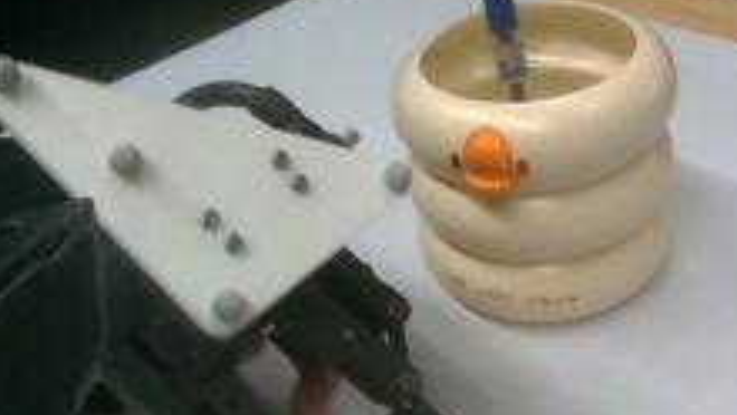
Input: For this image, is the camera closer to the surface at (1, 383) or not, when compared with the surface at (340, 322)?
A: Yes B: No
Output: A
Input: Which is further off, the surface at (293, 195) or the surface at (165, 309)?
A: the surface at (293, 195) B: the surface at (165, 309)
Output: B
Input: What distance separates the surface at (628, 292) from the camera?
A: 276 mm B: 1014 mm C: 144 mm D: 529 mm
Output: A
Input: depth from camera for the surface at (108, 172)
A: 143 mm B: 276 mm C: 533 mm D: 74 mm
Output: A
